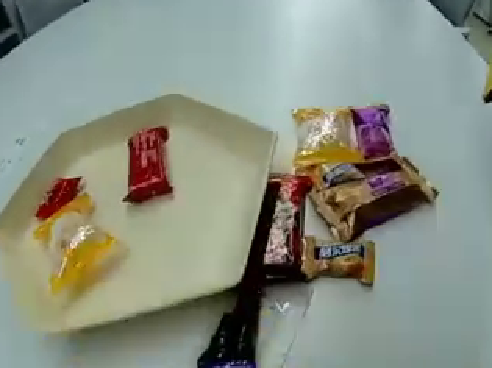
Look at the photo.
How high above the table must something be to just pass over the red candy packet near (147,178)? Its top is 2 cm up.
